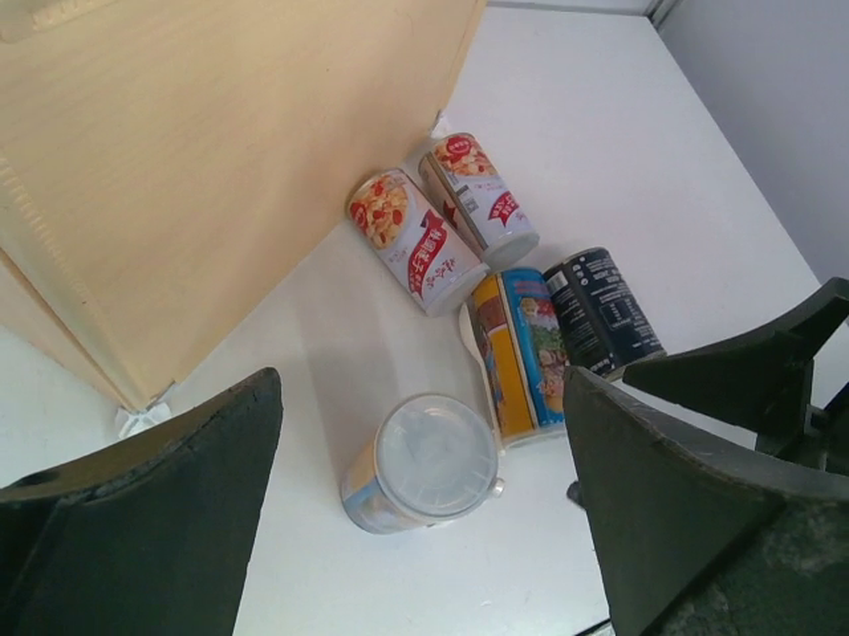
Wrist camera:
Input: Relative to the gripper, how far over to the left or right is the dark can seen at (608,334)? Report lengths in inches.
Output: Best guess: 6.0 in right.
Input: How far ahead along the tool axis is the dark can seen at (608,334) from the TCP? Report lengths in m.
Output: Looks like 0.181 m.
